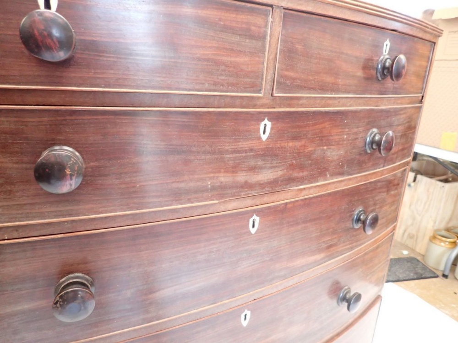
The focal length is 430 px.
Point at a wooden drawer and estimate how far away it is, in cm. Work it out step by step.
Location: (343, 58)
Endpoints: (279, 53), (428, 65)
Size in the image = sqrt((428 - 279)**2 + (65 - 53)**2) = 149 px
Real size ~ 36.1 cm
Distance = focal length * real size / size in the image = 430 * 36.1 / 149 = 104.2 cm
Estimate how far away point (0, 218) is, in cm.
79.3
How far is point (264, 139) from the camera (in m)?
0.98
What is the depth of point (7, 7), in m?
0.71
